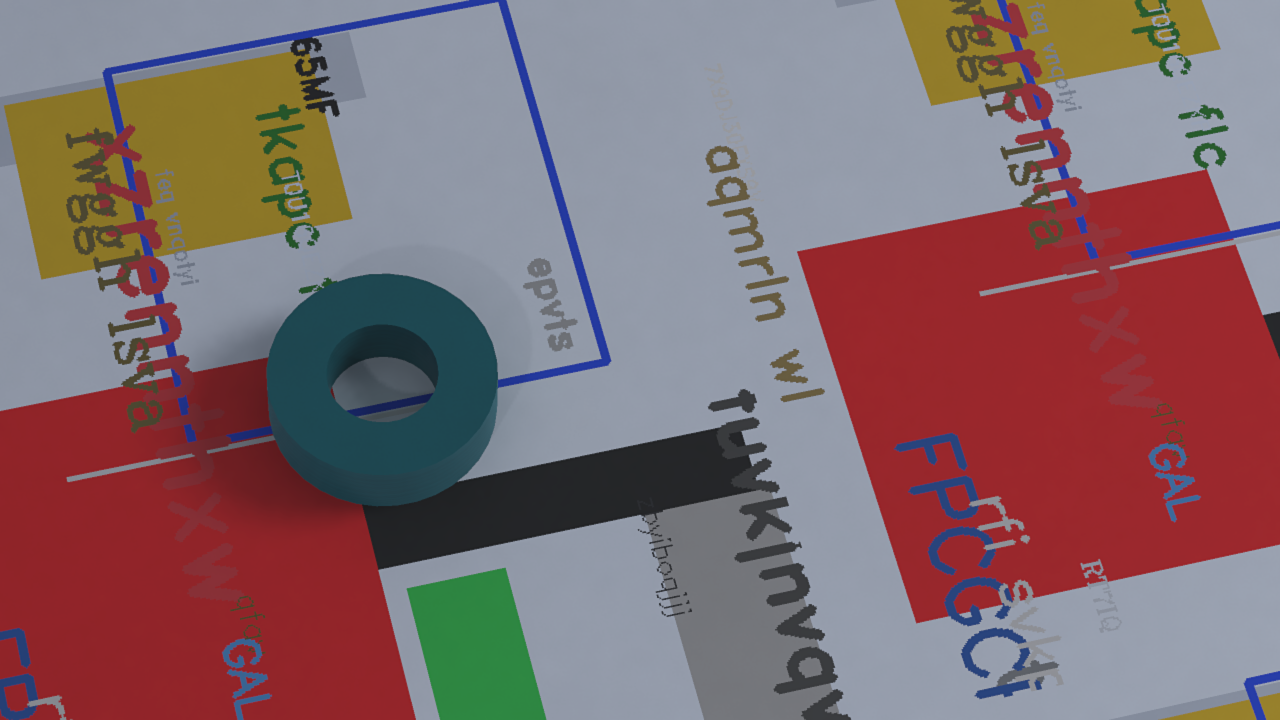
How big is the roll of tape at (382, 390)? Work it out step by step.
Real size ≈ 6.9 cm
Edge pixels: (382, 274), (382, 505)
Size in the image = 505 − 274 = 231 px
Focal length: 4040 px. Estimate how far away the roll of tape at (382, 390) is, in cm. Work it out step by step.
Distance from the camera = focal length × real size ÷ size in the image = 4040 × 6.9 ÷ 231 = 120.7 cm
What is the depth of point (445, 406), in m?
1.147
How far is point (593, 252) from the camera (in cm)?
119.7
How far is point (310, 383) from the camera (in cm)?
114.9
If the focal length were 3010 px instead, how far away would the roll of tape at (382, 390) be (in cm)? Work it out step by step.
Distance from the camera = focal length × real size ÷ size in the image = 3010 × 6.9 ÷ 231 = 89.9 cm
